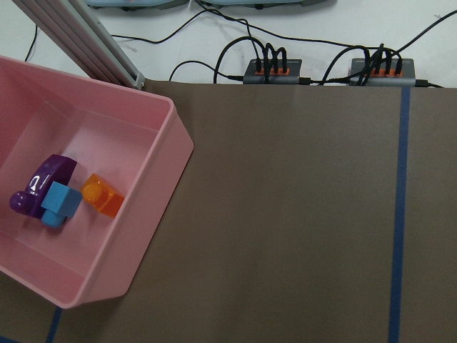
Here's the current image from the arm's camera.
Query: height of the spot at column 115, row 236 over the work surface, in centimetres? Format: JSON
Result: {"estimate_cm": 9.2}
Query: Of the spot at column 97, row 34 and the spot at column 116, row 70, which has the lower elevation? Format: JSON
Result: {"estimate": "spot at column 116, row 70"}
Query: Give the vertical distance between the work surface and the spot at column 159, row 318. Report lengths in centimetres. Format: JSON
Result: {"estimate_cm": 0.0}
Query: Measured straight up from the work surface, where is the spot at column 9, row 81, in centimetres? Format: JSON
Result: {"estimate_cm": 6.3}
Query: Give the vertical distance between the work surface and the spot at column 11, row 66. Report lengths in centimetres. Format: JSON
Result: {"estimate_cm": 8.2}
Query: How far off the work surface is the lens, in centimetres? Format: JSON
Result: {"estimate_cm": 39.7}
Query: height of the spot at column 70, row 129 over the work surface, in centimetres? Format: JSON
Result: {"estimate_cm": 0.0}
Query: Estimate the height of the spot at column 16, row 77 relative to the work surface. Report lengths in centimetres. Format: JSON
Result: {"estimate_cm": 6.0}
